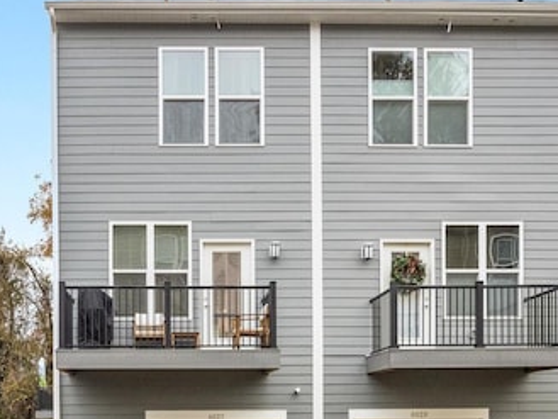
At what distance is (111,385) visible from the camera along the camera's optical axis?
13.2 meters

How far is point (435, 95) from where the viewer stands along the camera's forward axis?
14623mm

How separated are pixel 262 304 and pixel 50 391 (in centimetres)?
526

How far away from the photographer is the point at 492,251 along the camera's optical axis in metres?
14.4

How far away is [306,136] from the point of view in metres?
14.2

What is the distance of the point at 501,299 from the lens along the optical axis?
1423cm

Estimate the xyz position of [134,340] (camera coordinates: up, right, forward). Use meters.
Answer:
(-1.97, -2.17, 12.84)

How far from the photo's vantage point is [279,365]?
1288 centimetres

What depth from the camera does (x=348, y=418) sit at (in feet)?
45.0

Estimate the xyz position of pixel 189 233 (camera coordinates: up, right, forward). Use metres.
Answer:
(-0.38, -1.44, 13.76)

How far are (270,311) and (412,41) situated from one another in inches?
203

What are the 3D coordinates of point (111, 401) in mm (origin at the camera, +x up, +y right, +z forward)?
(-2998, -2617, 13220)

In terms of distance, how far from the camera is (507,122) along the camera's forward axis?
48.3 feet

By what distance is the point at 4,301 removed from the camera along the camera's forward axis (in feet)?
116

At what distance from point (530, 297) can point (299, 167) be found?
414cm

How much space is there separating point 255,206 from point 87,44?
12.3 feet

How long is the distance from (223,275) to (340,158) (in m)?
2.69

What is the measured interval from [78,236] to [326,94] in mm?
4628
